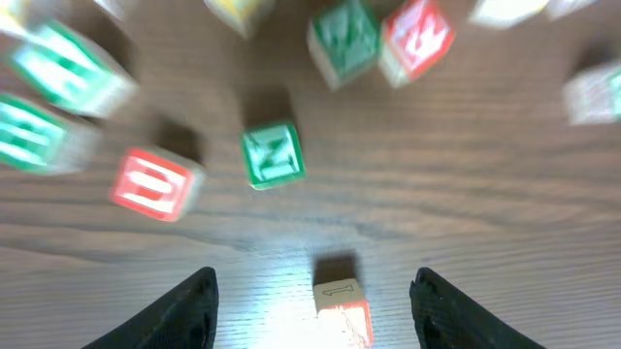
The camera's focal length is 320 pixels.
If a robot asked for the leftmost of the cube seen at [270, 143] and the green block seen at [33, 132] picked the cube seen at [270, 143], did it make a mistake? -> yes
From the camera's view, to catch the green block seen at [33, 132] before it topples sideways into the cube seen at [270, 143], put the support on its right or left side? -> right
